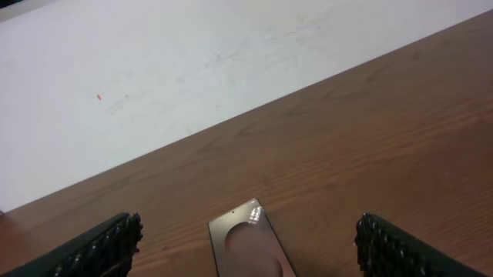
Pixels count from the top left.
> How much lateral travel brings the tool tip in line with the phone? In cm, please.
0.3 right
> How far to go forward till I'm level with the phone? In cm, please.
12.3
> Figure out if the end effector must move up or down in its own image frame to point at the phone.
down
